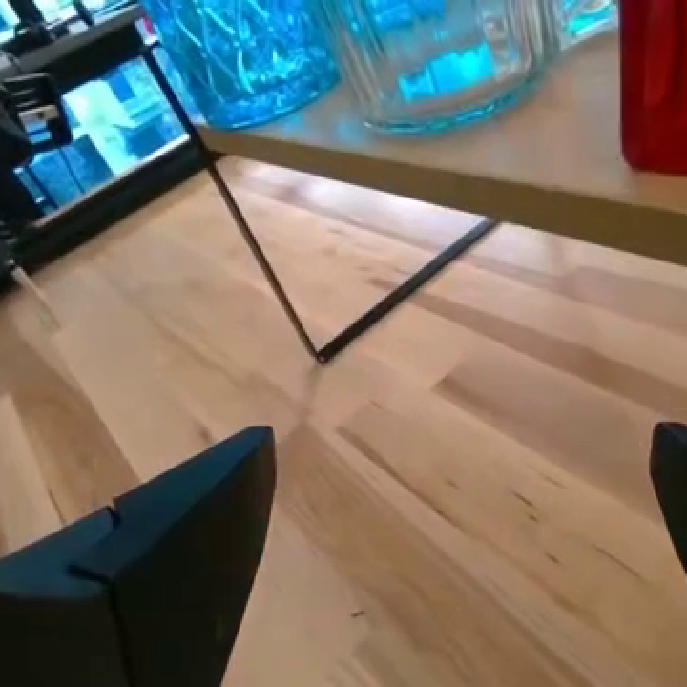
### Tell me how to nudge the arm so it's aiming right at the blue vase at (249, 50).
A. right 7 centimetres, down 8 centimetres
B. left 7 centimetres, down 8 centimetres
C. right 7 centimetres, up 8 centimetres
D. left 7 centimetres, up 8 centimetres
D

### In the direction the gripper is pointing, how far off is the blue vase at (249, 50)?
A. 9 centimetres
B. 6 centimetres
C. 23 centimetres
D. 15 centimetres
D

